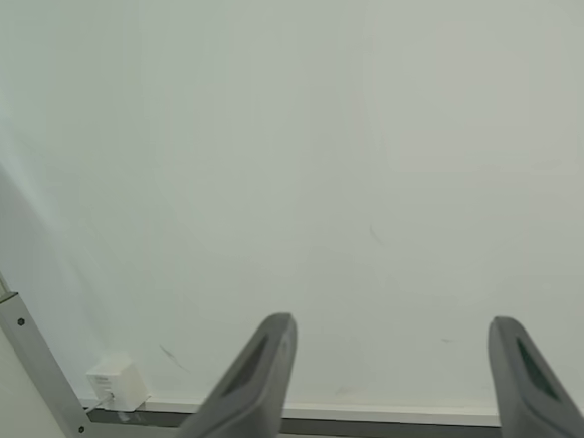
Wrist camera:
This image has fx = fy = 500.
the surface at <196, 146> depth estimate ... 0.759 m
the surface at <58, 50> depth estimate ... 0.814 m
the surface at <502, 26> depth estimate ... 0.518 m
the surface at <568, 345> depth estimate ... 0.584 m
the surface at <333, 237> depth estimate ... 0.703 m
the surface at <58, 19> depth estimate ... 0.793 m
